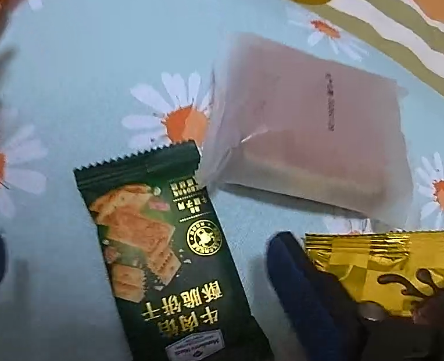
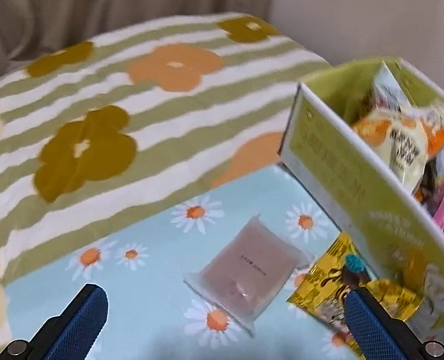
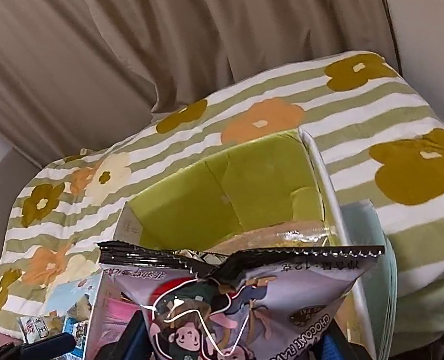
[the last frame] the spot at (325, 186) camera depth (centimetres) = 23.6
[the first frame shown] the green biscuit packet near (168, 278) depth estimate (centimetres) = 12.7
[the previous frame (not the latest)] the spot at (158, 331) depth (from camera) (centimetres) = 25.1
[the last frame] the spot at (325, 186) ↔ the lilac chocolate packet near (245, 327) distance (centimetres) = 17.5
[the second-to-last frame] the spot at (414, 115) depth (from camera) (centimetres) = 30.1
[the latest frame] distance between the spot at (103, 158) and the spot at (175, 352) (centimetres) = 143.1
